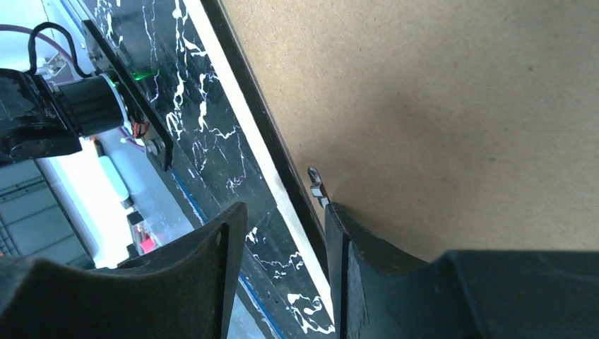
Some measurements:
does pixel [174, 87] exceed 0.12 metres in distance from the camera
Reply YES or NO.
YES
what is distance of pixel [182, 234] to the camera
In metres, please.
0.481 metres
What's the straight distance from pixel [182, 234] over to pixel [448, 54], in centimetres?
47.4 centimetres
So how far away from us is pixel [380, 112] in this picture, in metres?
0.109 metres
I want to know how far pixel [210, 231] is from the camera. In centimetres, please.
10.0 centimetres
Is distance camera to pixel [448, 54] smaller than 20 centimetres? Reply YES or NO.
YES
